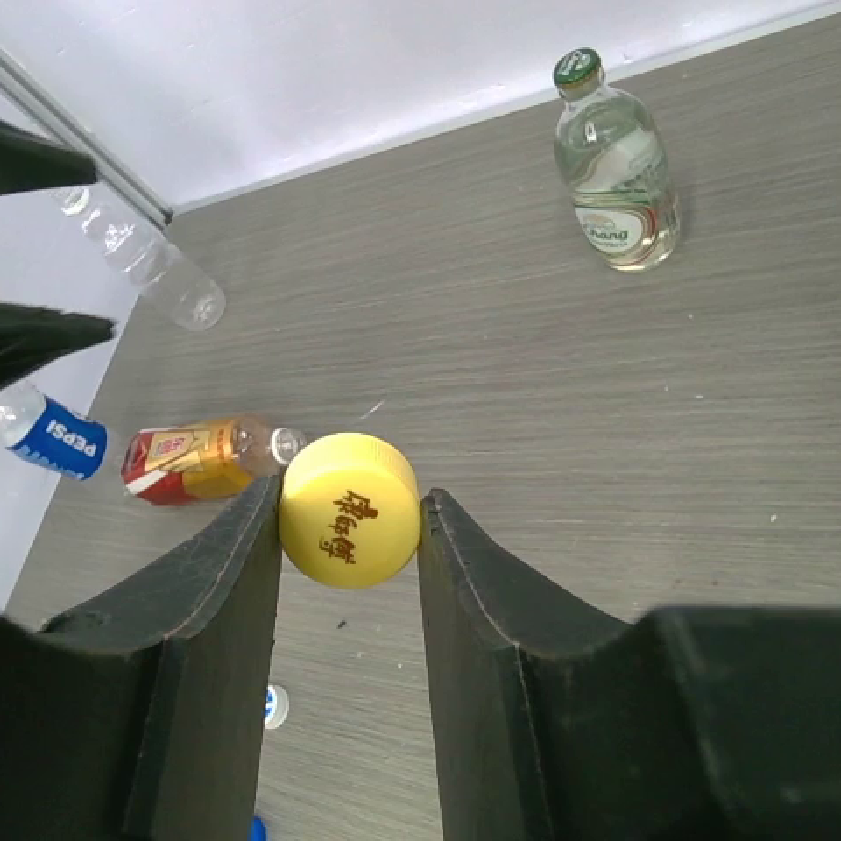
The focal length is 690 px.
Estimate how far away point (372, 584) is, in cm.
13.9
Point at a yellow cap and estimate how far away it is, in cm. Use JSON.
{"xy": [349, 489], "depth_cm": 13.1}
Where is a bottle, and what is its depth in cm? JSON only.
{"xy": [610, 156], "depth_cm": 42.6}
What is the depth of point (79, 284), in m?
0.904
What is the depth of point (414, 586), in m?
0.489
